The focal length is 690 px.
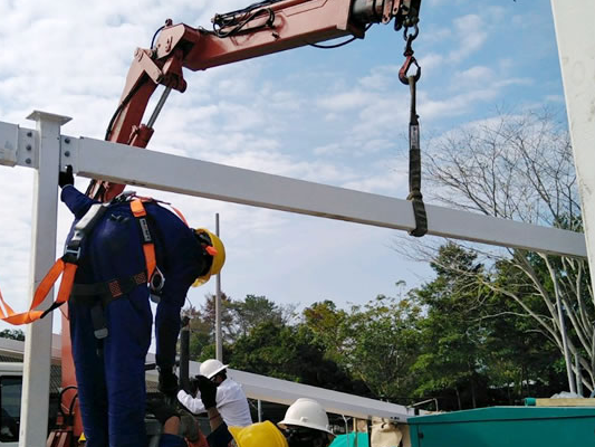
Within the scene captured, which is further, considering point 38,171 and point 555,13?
point 38,171

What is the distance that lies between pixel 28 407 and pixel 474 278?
1574cm

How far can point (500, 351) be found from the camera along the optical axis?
2206 centimetres

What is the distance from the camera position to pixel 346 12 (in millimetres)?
5363

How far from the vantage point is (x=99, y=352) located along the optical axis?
313 cm

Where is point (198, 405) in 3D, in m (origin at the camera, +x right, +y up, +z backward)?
(-0.86, -1.56, -5.82)

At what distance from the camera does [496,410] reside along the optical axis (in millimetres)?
3170

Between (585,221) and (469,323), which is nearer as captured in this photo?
(585,221)

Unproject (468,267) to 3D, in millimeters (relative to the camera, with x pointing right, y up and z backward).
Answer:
(4400, -1151, -18151)

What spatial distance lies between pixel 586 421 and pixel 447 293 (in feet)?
65.9

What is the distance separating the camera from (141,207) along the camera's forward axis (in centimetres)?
315

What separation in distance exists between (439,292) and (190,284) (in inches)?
801

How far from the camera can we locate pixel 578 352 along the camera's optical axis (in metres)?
17.1

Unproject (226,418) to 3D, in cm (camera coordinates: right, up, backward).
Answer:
(-58, -157, -546)

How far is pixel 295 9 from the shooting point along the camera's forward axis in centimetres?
570

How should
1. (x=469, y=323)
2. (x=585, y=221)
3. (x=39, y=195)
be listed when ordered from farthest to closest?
(x=469, y=323) > (x=39, y=195) > (x=585, y=221)

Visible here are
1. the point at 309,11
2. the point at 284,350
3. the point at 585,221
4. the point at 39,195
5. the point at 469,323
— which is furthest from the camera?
the point at 284,350

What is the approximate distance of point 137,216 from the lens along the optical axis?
312 centimetres

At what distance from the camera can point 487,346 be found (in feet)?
72.6

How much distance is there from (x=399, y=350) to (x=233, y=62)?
19.5 metres

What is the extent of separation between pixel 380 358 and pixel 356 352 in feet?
3.02

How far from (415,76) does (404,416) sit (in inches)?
240

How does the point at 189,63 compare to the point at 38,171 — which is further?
the point at 189,63
